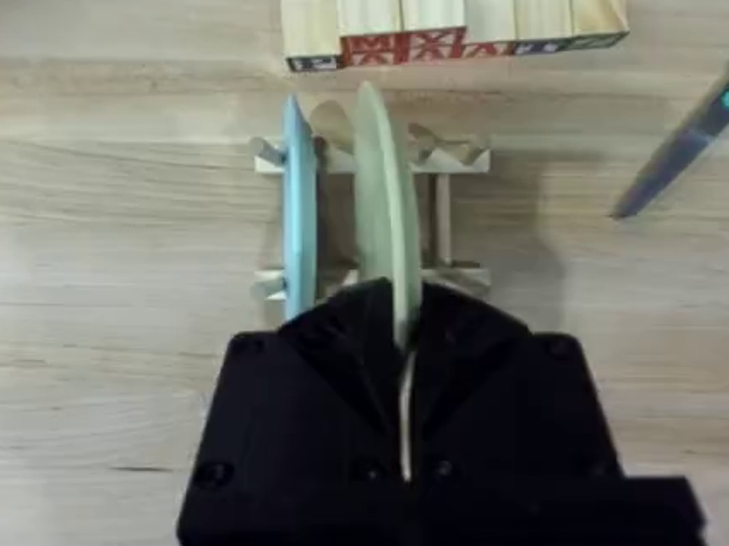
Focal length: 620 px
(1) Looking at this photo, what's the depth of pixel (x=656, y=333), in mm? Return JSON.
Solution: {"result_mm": 349}
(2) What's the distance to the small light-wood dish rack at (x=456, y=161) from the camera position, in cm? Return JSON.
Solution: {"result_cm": 33.0}
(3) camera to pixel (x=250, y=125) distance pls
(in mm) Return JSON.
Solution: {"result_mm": 349}
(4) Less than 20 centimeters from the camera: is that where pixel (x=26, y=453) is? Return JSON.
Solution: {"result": false}
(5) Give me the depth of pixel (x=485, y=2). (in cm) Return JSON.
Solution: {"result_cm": 31.2}
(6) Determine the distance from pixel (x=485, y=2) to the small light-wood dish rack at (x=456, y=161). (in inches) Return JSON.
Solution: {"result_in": 3.2}
